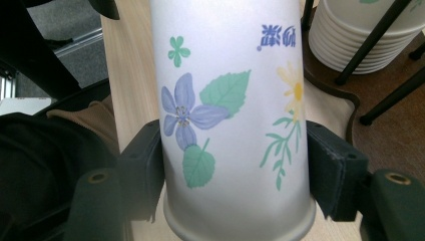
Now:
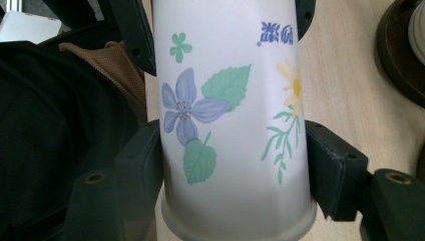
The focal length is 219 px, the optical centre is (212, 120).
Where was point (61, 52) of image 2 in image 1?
[49, 119]
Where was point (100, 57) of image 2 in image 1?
[84, 115]
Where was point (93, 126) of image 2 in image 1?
[78, 173]
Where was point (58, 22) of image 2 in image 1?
[48, 100]
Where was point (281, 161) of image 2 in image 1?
moved
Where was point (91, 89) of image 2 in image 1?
[75, 143]
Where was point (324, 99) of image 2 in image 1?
hidden
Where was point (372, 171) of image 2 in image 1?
hidden
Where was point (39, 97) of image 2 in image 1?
[28, 156]
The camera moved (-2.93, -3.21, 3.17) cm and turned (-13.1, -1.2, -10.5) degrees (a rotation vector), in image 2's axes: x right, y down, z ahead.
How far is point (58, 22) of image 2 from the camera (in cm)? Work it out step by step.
In image 1: (48, 100)
Lens distortion: small
Without the rotation = (48, 100) rotated by (13.1, 1.2, 10.5) degrees = (56, 17)
Parallax in y = 17 - 22 = -5 px, too small to triangulate
Depth ≈ 74.5 cm
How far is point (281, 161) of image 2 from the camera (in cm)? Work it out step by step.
In image 1: it moved, so can't triangulate
Depth ≈ 5.9 cm
